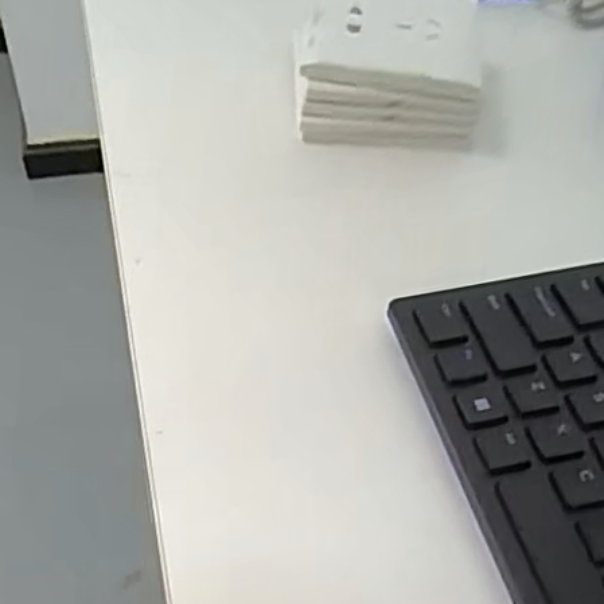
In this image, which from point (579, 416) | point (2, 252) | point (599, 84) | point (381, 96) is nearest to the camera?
point (579, 416)

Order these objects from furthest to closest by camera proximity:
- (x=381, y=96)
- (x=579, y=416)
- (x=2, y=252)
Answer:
(x=2, y=252)
(x=381, y=96)
(x=579, y=416)

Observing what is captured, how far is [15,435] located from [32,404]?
99 mm

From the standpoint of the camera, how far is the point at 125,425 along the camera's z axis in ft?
6.16

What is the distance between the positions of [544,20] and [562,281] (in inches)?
9.64

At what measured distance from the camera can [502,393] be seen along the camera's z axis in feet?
0.98

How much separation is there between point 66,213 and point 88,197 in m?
0.08

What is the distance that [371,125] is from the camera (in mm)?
410

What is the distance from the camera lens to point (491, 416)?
28.9 centimetres

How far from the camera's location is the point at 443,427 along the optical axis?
29.6cm

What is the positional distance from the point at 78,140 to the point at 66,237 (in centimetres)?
26.3

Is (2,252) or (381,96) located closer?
(381,96)

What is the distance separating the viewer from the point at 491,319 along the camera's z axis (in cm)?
31.9

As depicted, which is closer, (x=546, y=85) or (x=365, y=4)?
(x=365, y=4)

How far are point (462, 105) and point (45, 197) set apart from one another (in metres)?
1.31

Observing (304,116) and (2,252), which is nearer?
(304,116)

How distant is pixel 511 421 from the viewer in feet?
0.95

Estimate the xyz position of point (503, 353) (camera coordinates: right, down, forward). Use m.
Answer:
(0.073, 0.019, 0.308)

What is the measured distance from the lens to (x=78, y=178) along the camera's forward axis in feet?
4.92

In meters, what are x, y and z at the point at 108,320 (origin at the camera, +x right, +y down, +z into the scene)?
(-0.413, 0.041, 1.752)

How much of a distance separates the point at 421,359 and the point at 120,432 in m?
1.66

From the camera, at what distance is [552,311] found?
1.057ft

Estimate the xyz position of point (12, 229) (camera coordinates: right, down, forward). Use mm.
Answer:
(-579, -144, 1652)
